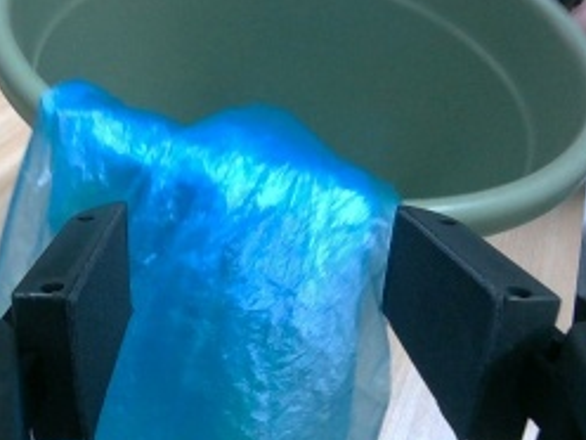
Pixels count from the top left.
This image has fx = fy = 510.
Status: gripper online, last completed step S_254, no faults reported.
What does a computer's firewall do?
Filters network traffic to block unwanted connections

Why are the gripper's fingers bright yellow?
They aren't yellow; they're black.

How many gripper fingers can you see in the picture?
There are two gripper fingers in view.

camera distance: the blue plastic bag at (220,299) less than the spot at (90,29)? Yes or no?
yes

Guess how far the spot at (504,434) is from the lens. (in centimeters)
roughly 8.1 cm

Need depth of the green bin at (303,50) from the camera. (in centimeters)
roughly 28.6 cm

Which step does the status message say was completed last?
The last completed step was S_254.

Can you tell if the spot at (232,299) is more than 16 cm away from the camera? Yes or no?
no

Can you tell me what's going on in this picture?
A black two-fingered gripper is positioned around a shiny blue plastic bag in front of a round green container on a light wood-look surface.

